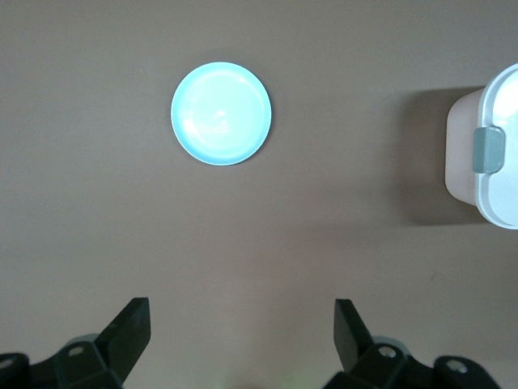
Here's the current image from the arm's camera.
**Measure the width of the blue plate at pixel (220,107) from the image.**
18.3 centimeters

